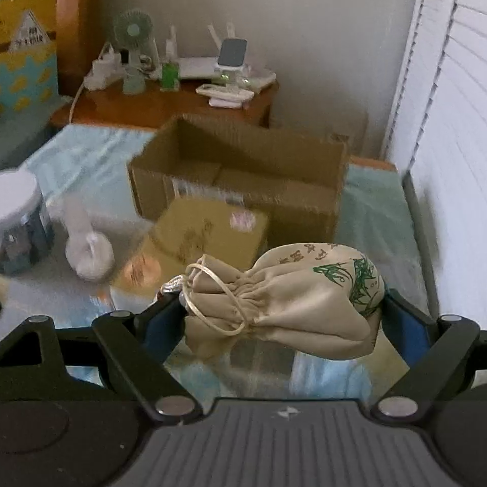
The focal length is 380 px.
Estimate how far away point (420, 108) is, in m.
0.559
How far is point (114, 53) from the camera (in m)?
0.891
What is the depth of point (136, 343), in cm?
7.7
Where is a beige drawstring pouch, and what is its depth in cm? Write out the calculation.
Position in the image: (313, 299)
Edges: (182, 300), (380, 301)
Apparent span = √((380 − 182)² + (301 − 300)²) = 198 px
Physical span ≈ 6.5 cm
Distance from the camera = focal length × physical span ÷ apparent span = 380 × 6.5 ÷ 198 = 12.5 cm
